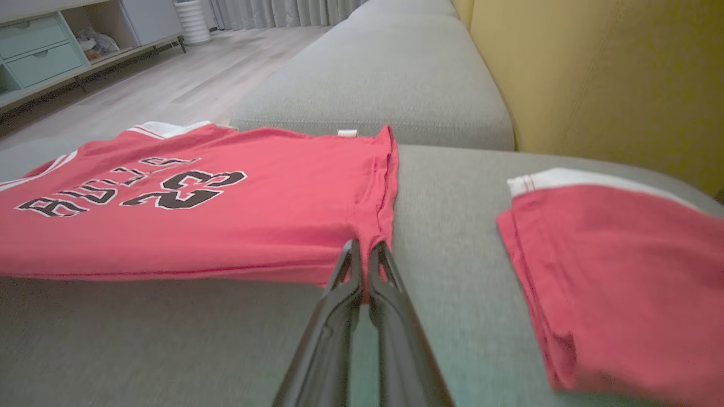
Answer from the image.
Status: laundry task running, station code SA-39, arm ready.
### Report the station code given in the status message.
SA-39

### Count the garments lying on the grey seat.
There are two garments on the seat.

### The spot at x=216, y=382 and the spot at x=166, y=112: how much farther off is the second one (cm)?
Approximately 132 centimeters

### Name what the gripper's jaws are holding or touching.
The corner of a red jersey

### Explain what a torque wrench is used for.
It tightens a bolt or nut to a set torque.

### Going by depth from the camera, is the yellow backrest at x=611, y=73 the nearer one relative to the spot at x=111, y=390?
Nope

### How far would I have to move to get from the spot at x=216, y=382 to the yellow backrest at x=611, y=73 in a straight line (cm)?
Approximately 51 centimeters

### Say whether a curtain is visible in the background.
Yes, a grey curtain

